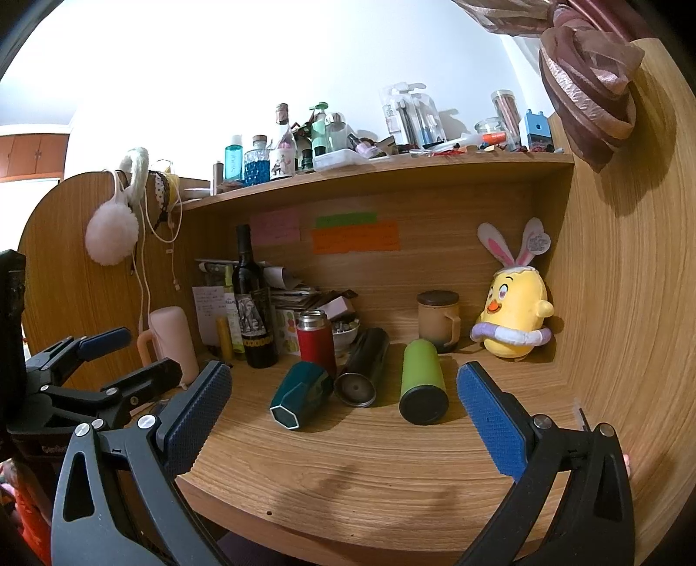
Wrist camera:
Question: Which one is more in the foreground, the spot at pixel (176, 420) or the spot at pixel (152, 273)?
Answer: the spot at pixel (176, 420)

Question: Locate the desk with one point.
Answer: (370, 479)

